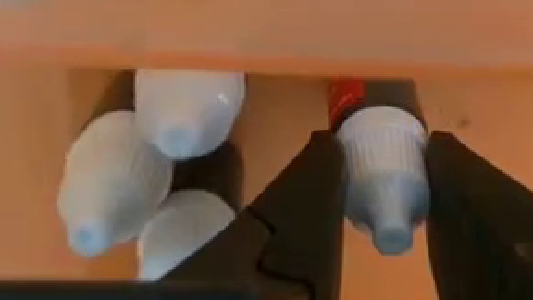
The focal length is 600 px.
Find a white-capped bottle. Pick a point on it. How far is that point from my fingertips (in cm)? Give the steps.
Where the fingertips would meet: at (381, 181), depth ≈ 10.9 cm
White-capped bottle: at (185, 99), depth ≈ 8.9 cm
Ahead = object depth − fingertip depth = 8.9 − 10.9 = -2.0 cm
Right of the fingertips ≈ -3.1 cm
Down from the fingertips ≈ -1.6 cm
Straight-line distance = √(ahead² + right² + down²) = √((-2.0)² + (-3.1)² + (-1.6)²) = 4.0 cm
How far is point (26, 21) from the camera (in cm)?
12.0
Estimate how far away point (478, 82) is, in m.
0.138
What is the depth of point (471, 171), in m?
0.091
